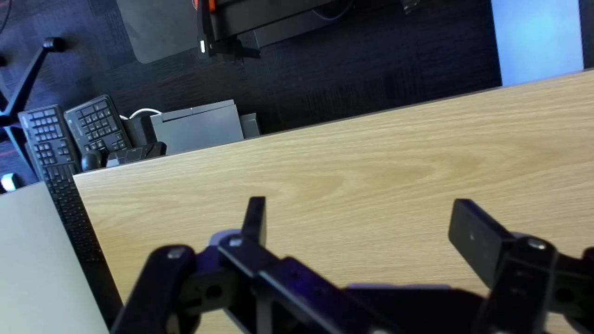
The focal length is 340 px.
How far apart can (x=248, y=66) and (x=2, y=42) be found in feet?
4.09

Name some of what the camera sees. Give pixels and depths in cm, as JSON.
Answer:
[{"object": "keyboard keys", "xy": [98, 123], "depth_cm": 82.7}]

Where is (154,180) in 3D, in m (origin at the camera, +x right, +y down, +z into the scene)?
(-0.257, 0.021, 0.607)

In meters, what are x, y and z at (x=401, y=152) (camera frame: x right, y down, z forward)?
(0.145, -0.023, 0.480)

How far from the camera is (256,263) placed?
4.01 inches

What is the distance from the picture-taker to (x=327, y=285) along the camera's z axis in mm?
88

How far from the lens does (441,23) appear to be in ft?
3.73

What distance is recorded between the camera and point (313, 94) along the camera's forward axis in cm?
131.1

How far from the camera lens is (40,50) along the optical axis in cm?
147.9

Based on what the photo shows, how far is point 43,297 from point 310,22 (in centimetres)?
108.9

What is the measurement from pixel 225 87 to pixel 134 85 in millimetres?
432

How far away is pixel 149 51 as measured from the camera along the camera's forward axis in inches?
22.13

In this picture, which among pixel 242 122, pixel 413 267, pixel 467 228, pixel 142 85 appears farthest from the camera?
pixel 142 85

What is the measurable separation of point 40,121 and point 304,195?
0.77 m

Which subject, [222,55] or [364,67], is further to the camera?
[364,67]

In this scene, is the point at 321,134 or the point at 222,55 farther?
the point at 222,55

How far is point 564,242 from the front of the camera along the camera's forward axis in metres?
0.46

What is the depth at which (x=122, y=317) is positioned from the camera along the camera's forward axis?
8.2 centimetres
